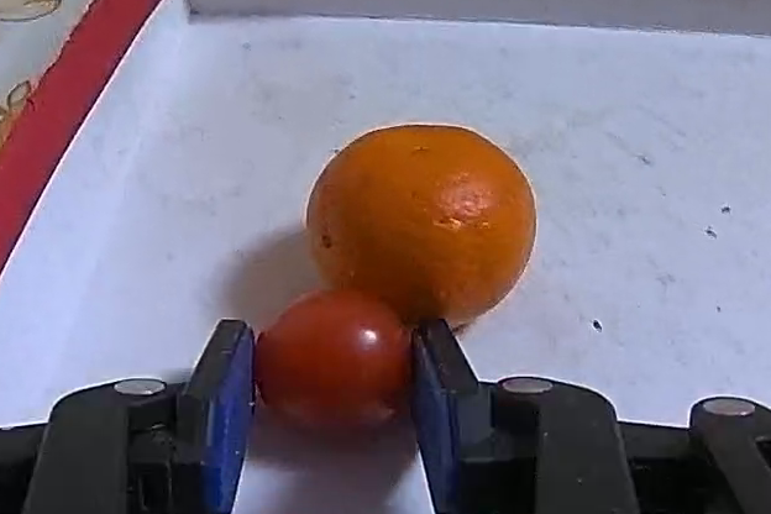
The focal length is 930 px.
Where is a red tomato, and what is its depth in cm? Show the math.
Location: (336, 350)
Opposite edges: (332, 290), (332, 429)
Apparent size = 429 - 290 = 139 px
Real size ≈ 2.3 cm
Distance = focal length × real size / apparent size = 930 × 2.3 / 139 = 15.4 cm
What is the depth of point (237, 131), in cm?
23.5
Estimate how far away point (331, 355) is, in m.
0.14
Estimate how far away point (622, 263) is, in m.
0.20
